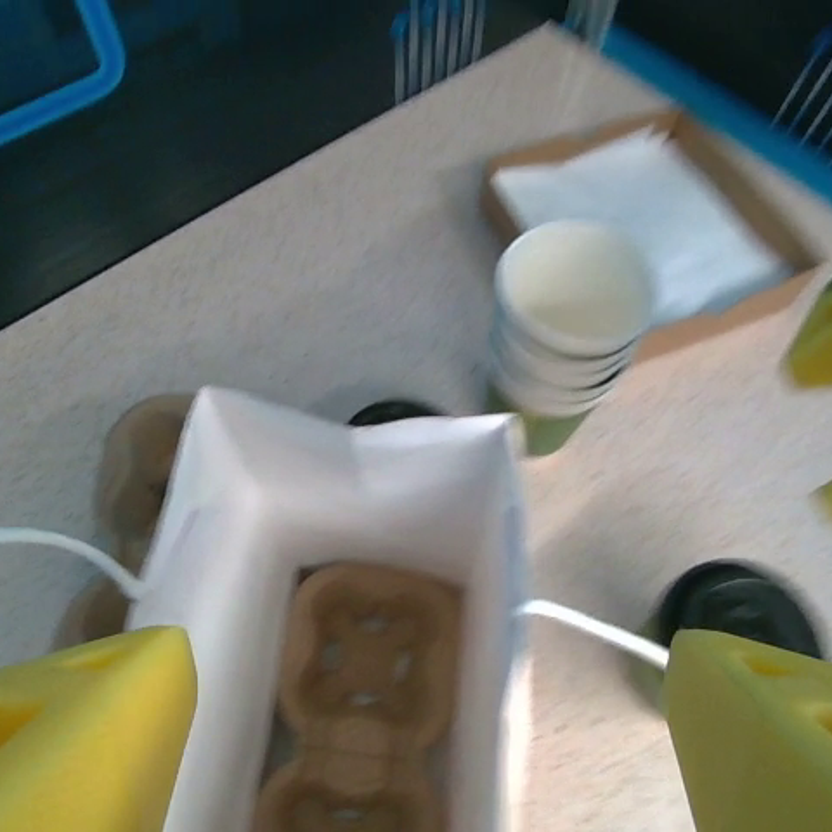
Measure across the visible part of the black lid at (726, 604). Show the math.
Real size ≈ 7.2 cm
Opposite edges: (664, 599), (804, 612)
Apparent size = √((804 − 664)² + (612 − 599)²) = 141 px
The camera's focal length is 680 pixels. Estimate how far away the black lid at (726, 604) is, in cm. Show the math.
Depth = focal length × real size ÷ apparent size = 680 × 7.2 ÷ 141 = 34.7 cm
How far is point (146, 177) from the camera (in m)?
0.554
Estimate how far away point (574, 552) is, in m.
0.481
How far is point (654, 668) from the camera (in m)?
0.446
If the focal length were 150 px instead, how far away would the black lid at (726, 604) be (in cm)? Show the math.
Depth = focal length × real size ÷ apparent size = 150 × 7.2 ÷ 141 = 7.7 cm
